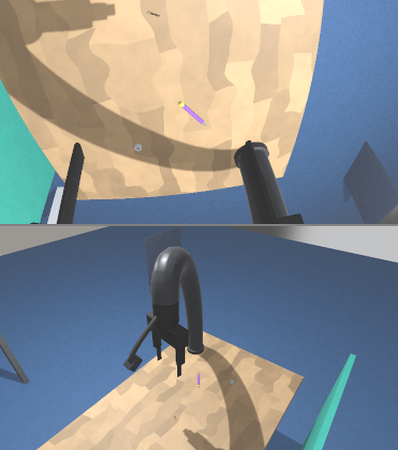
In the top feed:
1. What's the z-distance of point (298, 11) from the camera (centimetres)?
39.5 centimetres
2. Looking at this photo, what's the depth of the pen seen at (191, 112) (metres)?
0.495 metres
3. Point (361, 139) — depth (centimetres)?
199.2 centimetres
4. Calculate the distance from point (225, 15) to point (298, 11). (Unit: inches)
5.5 inches
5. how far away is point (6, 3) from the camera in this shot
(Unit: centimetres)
29.3 centimetres
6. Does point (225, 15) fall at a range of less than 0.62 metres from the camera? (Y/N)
Y
